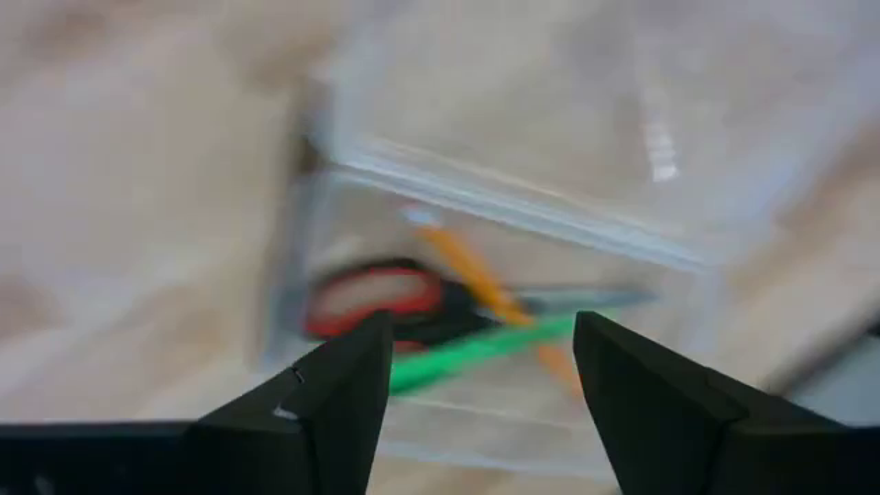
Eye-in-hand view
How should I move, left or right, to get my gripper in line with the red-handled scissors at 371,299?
left
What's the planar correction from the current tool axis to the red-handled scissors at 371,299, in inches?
1.9 inches to the left, then 1.8 inches down
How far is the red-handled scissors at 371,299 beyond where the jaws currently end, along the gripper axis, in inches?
4.5 inches
